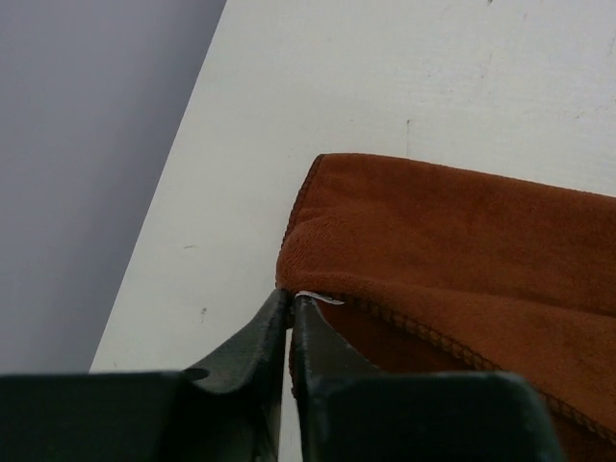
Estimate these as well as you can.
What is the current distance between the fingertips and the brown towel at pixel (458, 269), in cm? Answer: Roughly 9.9 cm
